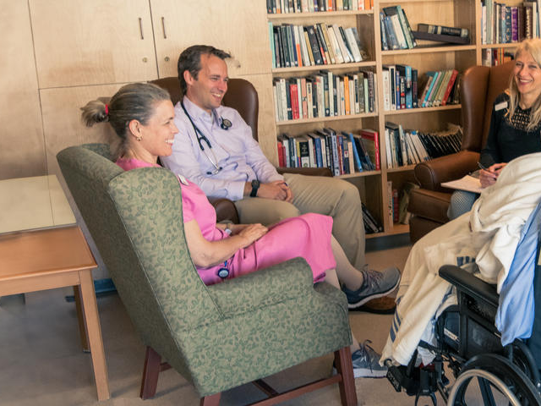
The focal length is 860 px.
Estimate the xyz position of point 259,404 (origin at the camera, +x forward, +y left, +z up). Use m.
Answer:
(2.76, 0.04, -0.65)

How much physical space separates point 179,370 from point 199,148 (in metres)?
1.51

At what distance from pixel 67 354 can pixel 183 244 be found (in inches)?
56.5

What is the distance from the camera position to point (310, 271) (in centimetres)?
266

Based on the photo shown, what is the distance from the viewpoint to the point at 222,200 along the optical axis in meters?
3.81

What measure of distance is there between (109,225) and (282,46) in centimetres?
239

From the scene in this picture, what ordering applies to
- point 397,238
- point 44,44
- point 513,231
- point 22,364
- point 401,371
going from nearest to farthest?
point 513,231 < point 401,371 < point 22,364 < point 44,44 < point 397,238

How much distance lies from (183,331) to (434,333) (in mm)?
720

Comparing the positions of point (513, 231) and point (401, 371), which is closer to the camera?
point (513, 231)

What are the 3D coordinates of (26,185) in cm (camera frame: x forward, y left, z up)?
(393, 111, 8)

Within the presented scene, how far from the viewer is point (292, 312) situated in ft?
8.62

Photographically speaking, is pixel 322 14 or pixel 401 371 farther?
pixel 322 14

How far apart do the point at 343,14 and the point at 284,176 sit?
1.18 metres

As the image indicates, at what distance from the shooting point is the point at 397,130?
4.90m

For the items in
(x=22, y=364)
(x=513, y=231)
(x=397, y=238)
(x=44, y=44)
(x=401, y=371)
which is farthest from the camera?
(x=397, y=238)

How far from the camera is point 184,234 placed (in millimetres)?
2405

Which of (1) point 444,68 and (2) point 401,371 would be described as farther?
(1) point 444,68

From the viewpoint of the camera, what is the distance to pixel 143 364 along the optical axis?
3.41 m

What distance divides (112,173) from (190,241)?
409 millimetres

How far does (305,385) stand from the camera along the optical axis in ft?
9.25

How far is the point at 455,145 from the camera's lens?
4981 mm

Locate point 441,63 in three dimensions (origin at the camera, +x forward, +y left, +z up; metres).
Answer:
(5.13, -1.03, 0.84)

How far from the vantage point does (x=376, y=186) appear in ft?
16.3
